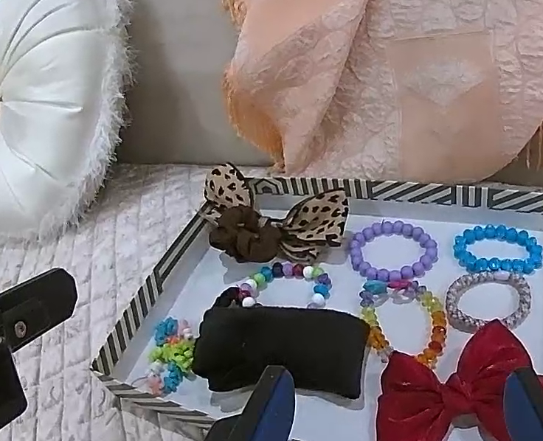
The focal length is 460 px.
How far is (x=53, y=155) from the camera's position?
0.499m

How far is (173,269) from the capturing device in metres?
0.385

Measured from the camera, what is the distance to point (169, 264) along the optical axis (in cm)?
38.1

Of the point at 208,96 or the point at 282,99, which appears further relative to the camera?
the point at 208,96

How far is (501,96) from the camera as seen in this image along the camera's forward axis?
321mm

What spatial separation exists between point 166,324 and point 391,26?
31.4cm

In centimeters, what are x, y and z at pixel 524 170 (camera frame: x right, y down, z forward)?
(22.2, -4.9, 36.2)

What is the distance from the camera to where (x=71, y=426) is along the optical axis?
313 mm

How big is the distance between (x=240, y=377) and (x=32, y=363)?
0.811ft

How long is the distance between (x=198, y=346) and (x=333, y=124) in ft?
0.852

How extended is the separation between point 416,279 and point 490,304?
0.195 feet

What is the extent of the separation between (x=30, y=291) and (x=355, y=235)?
0.274m

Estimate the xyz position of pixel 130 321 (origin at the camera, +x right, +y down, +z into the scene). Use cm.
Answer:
(-11.3, 7.5, 33.9)

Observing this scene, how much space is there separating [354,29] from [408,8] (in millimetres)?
50

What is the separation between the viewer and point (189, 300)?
0.379 metres

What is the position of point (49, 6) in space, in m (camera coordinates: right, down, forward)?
(-0.296, -0.266, 0.482)

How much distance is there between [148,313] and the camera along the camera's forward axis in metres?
0.357

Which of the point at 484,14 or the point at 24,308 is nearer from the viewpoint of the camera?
the point at 24,308

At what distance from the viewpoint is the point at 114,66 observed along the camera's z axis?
50.2cm

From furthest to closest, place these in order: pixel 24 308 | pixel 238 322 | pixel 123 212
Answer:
pixel 123 212 → pixel 238 322 → pixel 24 308

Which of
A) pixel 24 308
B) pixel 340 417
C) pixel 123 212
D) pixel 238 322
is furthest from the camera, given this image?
pixel 123 212

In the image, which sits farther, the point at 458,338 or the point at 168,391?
the point at 168,391

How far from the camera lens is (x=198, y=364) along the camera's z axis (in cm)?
27.8
